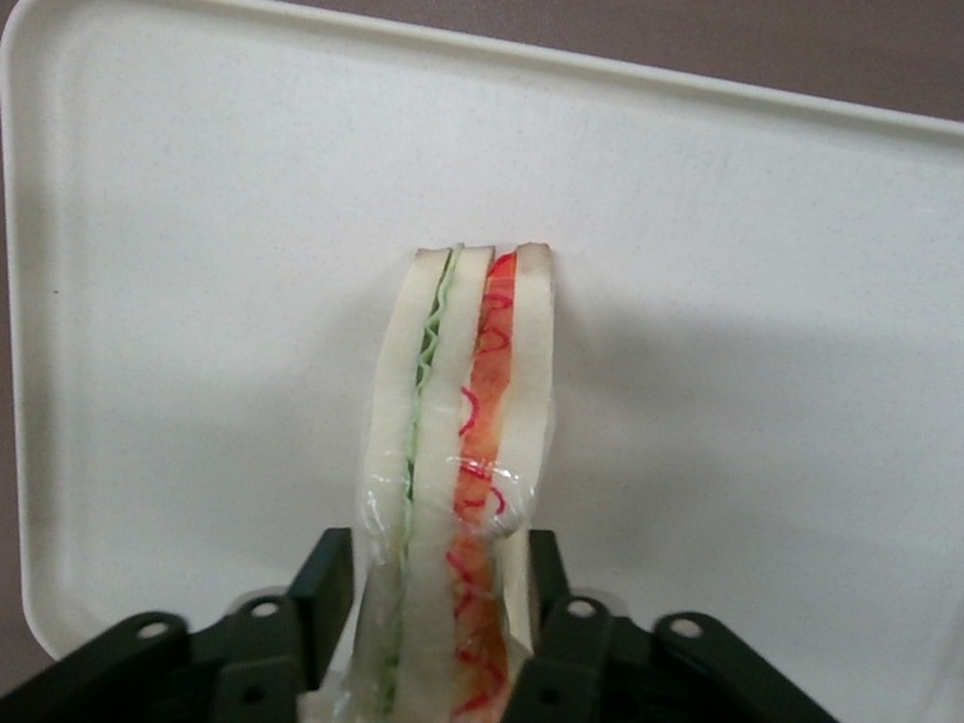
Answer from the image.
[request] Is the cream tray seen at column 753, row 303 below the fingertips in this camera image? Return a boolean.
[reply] False
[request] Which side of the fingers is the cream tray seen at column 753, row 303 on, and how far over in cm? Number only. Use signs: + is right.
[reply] +10.3
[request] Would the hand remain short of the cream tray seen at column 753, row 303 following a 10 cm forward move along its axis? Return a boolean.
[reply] False
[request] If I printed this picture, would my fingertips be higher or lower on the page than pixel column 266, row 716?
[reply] Higher
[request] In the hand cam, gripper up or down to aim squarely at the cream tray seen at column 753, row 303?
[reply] up
